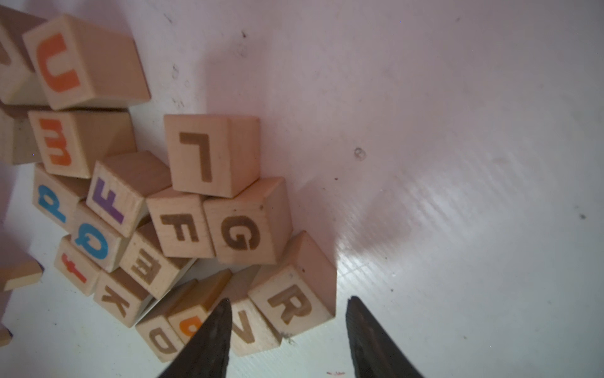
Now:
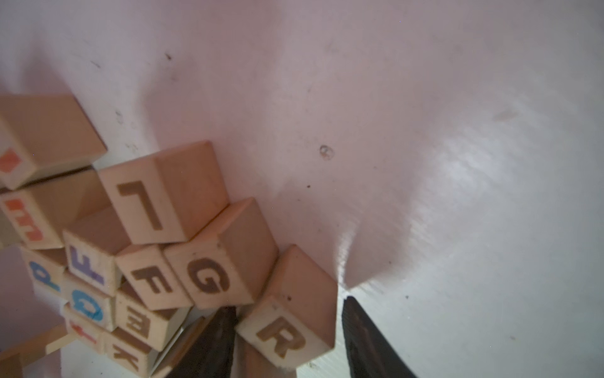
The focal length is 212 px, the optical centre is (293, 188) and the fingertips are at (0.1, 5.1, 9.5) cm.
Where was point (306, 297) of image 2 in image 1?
[315, 272]
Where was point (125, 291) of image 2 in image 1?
[143, 234]
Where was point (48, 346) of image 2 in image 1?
[9, 282]
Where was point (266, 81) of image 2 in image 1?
[326, 82]
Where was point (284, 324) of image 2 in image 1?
[295, 292]
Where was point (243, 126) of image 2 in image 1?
[294, 113]
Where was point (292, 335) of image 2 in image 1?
[300, 302]
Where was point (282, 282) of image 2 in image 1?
[297, 256]
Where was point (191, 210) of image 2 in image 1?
[239, 172]
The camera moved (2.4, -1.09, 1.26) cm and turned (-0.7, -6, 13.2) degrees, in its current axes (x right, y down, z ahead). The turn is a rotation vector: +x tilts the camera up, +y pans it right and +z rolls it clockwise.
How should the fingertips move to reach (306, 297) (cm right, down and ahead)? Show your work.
Match in image 1: (315, 272)
Lens distortion: small
Corrected for the turn = (315, 272) rotated by (0.7, 6, -13.2) degrees = (356, 261)
Shift in x = 356 - 306 = 50 px
Pixels from centre = 356 - 293 = 63 px
Depth = (focal length × move right - pixels from centre × move ahead) / shift = (212 × 2.4 - 63 × 1.26) / 50 = (508.8 - 79.38) / 50 = 429.42 / 50 = 8.6 cm
Right of the camera ≈ 0.5 cm
Down from the camera ≈ 4.1 cm
Offset = (right, down, depth) - fingertips = (0.5, 4.1, 8.6) - (0.1, 5.1, 9.5) = (0.4, -1.0, -0.9) cm
Between the fingers? maybe
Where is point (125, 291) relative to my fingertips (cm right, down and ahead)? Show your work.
Match in image 1: (143, 234)
Lens distortion: small
Corrected for the turn = (143, 234) rotated by (0.7, 6, -13.2) degrees = (187, 257)
Shift in x = 187 - 125 = 62 px
Pixels from centre = 187 - 293 = -106 px
Depth = (focal length × move right - pixels from centre × move ahead) / shift = (212 × 2.4 - (-106) × 1.26) / 62 = (508.8 - (-133.56)) / 62 = 642.36 / 62 = 10.4 cm
Right of the camera ≈ -8.2 cm
Down from the camera ≈ 4.7 cm
Offset = (right, down, depth) - fingertips = (-8.2, 4.7, 10.4) - (0.1, 5.1, 9.5) = (-8.3, -0.4, 0.9) cm
Between the fingers? no
